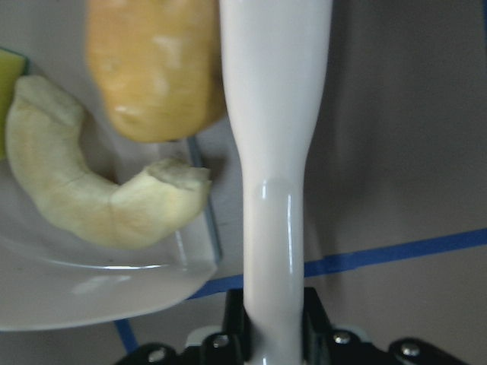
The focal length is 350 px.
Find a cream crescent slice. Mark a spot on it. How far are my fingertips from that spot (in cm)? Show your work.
Where the fingertips would meet: pixel (271, 310), depth ~ 16.0 cm
Cream crescent slice: pixel (132, 214), depth ~ 17.8 cm
Forward = object depth - fingertip depth = 17.8 - 16.0 = 1.8 cm
Right of the fingertips ~ -6.8 cm
Down from the fingertips ~ -4.2 cm
Distance = sqrt(forward**2 + right**2 + down**2) = sqrt(1.8**2 + (-6.8)**2 + (-4.2)**2) = 8.2 cm
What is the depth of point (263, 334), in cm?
12.8
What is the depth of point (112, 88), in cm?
15.2
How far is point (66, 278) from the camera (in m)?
0.23
